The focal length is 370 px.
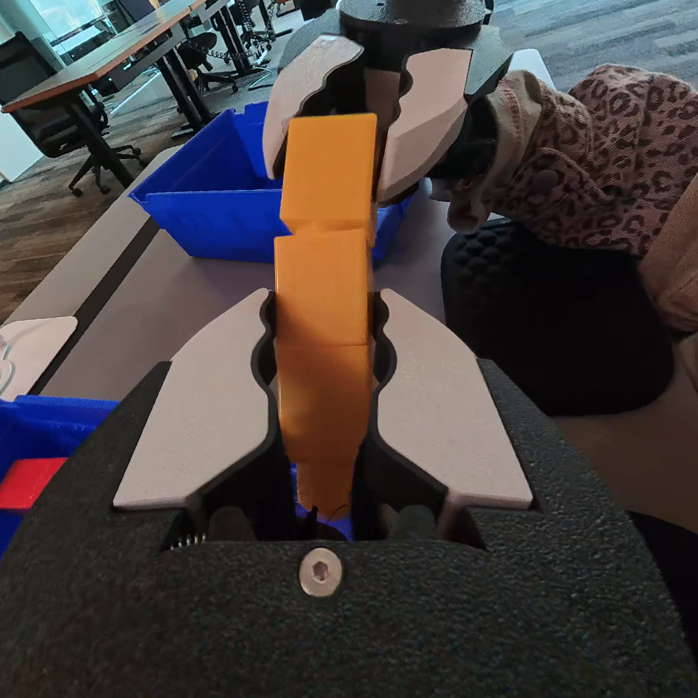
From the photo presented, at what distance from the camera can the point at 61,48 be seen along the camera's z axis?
3.852 metres

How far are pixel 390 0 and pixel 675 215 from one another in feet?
0.699

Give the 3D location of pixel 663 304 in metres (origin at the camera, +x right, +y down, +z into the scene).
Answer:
(0.208, -0.032, 0.259)

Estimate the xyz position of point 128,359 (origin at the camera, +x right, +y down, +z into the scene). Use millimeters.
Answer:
(-239, 10, 378)

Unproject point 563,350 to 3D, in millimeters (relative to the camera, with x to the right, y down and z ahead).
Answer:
(135, -1, 245)

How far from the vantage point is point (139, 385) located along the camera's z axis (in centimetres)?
8.4

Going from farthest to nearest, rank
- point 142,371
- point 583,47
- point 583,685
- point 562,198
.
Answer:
point 583,47 > point 142,371 > point 562,198 > point 583,685

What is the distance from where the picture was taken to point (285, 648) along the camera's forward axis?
4.6 centimetres

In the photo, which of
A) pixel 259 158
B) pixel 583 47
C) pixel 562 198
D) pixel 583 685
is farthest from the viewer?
pixel 583 47

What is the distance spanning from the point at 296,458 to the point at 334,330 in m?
0.048

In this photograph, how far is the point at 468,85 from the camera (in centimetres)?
14.1

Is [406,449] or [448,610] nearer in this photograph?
[448,610]

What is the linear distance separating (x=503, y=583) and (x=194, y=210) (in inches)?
15.80

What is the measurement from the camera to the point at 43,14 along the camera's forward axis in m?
3.570

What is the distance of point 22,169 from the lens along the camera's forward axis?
384.3cm

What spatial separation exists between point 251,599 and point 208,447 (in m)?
0.030

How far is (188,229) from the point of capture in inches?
15.63

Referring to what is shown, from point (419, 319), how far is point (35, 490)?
27.0 centimetres

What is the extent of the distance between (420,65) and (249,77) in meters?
4.389

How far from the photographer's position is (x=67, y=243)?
7.666 ft

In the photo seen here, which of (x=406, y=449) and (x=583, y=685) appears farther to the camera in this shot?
(x=406, y=449)

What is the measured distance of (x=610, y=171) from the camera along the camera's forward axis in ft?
0.877

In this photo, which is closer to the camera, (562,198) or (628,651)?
(628,651)
